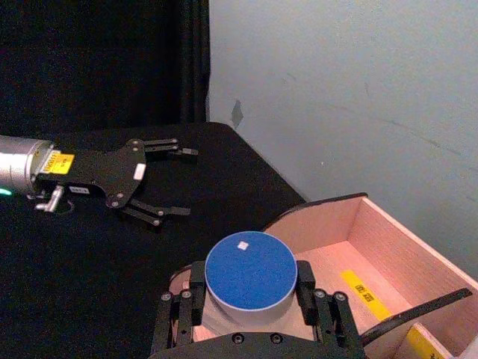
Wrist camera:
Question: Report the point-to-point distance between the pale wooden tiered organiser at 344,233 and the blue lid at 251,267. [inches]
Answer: The blue lid at 251,267 lies at a distance from the pale wooden tiered organiser at 344,233 of about 7.0in.

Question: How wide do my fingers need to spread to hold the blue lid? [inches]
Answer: A gripper closing on the blue lid needs an opening of about 1.8in.

